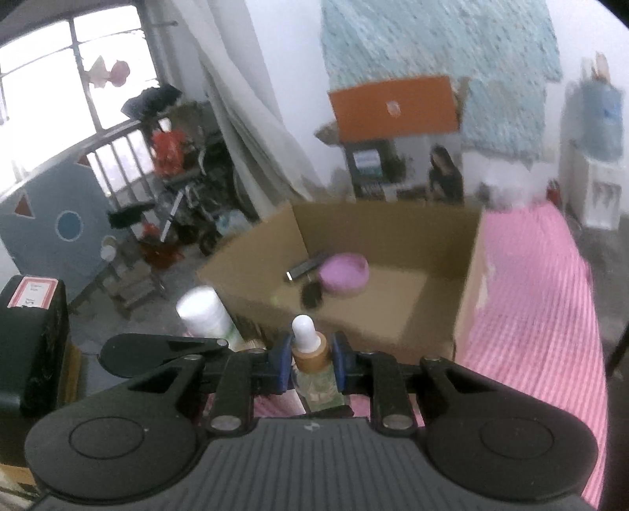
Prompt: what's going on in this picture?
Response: a gripper holds a small dropper bottle in front of an open cardboard box on a pink checked cloth, with a cluttered room and a bright window behind.

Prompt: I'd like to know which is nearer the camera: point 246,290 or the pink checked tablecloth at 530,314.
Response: pink checked tablecloth at 530,314

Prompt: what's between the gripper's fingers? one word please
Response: bottle

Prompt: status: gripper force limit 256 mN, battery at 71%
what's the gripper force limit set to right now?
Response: the gripper force limit is 256 mN.

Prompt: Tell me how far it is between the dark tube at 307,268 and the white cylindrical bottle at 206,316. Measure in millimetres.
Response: 207

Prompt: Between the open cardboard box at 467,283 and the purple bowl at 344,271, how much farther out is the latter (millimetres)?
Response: 232

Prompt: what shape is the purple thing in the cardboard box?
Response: it's round.

